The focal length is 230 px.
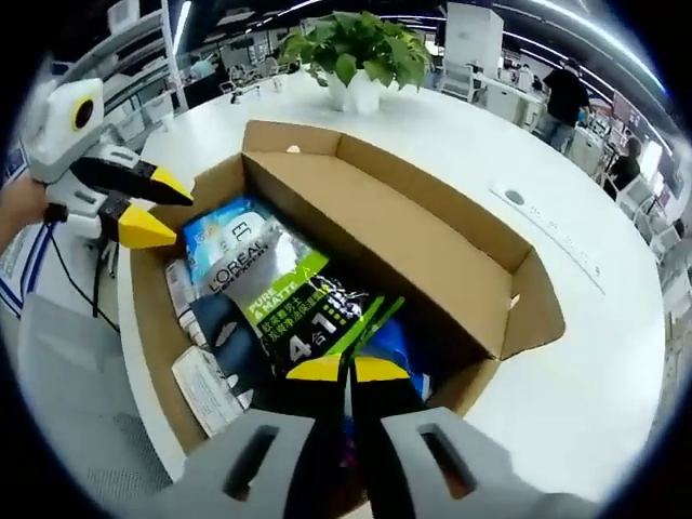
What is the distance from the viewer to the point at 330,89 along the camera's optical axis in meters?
0.500

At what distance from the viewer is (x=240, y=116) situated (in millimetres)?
609

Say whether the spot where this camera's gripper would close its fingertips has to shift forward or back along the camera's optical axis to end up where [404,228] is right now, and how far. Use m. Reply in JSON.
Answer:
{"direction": "forward", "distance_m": 0.052}

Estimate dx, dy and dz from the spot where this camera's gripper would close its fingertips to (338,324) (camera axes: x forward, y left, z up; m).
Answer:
(0.005, 0.016, 0.014)

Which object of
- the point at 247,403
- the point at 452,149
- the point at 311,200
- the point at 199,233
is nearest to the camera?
the point at 247,403

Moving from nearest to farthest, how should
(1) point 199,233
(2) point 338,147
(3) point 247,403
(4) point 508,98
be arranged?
(3) point 247,403
(1) point 199,233
(2) point 338,147
(4) point 508,98

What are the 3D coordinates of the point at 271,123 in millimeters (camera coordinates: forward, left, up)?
(228, 89, 157)

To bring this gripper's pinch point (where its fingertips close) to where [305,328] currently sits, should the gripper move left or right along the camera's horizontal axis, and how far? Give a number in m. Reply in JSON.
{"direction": "left", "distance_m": 0.037}

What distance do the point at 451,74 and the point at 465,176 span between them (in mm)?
3115

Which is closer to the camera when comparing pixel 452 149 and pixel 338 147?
pixel 338 147

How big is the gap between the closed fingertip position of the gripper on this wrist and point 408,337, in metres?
0.028

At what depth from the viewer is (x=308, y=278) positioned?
0.510 feet

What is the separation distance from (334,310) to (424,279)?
0.188 feet

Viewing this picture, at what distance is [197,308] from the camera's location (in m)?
0.152

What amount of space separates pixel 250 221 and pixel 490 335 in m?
0.231

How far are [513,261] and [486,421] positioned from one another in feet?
0.527

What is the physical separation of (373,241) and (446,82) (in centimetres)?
340.7

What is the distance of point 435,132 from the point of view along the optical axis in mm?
445

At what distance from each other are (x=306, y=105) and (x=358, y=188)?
1.859 feet

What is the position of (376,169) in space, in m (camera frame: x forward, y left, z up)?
(0.283, -0.039, 0.114)

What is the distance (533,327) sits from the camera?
0.089m

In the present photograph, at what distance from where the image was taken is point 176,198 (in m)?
0.153

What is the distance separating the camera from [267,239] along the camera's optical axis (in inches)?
7.32

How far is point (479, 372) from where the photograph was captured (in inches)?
3.39

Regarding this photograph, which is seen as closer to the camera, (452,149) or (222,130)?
(452,149)

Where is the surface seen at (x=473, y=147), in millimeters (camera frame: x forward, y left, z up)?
(407, -279, 239)
